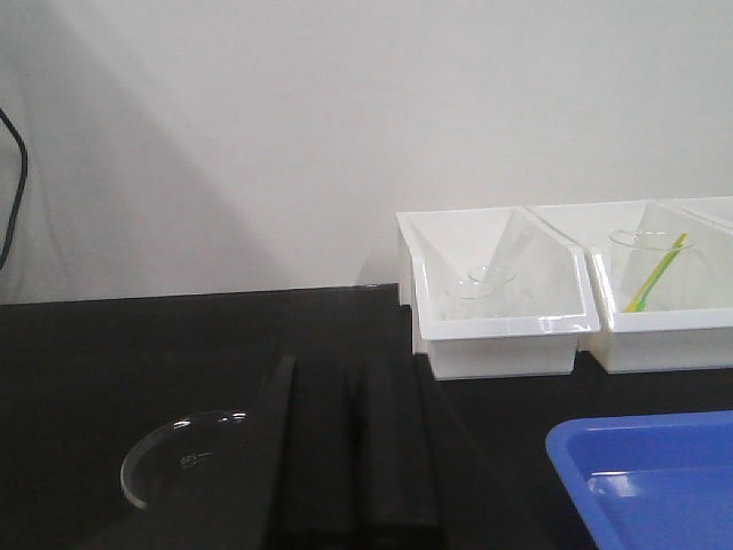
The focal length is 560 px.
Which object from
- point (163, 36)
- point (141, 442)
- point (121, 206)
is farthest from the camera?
point (121, 206)

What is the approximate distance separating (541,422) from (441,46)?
1.498 ft

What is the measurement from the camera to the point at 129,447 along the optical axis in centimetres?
45.8

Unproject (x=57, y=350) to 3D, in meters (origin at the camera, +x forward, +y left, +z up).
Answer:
(0.633, 0.324, -0.105)

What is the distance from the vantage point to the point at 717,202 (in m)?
0.683

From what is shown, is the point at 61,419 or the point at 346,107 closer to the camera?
the point at 61,419

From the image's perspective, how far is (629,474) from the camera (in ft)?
1.294

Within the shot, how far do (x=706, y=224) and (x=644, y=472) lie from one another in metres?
0.297

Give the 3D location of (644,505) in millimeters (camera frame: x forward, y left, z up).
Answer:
(368, -188, -161)

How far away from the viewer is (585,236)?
69.3 cm

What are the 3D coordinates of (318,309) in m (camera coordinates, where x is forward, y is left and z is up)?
(0.704, 0.041, -0.069)

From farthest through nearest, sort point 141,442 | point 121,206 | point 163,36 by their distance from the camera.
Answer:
point 121,206 → point 163,36 → point 141,442

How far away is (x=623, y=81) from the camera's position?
710mm

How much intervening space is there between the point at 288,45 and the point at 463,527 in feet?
2.280

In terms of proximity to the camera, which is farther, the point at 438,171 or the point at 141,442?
the point at 438,171

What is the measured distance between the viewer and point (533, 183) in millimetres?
746

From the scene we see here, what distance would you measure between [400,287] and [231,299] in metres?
0.225

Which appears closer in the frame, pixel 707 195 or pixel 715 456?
pixel 715 456

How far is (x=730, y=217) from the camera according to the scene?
26.79 inches

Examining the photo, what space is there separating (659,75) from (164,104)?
61.6 cm

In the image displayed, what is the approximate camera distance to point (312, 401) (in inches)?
3.84

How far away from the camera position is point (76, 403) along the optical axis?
1.723 ft

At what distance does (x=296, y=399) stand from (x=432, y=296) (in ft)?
1.373
